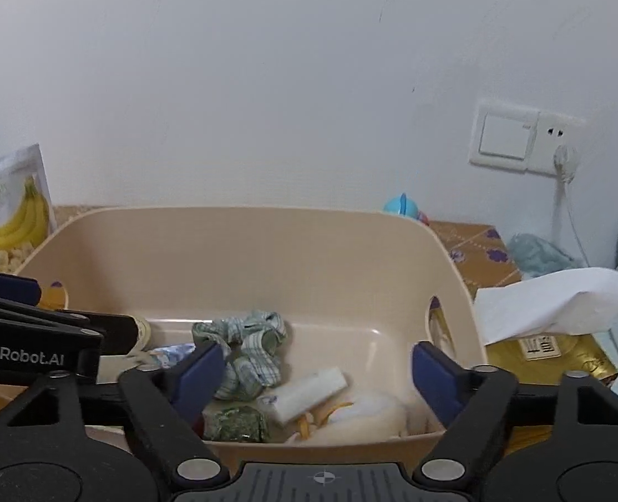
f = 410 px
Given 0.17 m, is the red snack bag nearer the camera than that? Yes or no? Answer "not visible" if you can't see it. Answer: not visible
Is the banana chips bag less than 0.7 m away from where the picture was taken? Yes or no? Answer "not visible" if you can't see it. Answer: Yes.
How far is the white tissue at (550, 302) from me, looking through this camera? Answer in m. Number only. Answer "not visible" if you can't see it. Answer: 0.25
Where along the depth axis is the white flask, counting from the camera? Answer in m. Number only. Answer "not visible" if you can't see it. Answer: not visible
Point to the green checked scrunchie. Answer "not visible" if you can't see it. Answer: (244, 346)
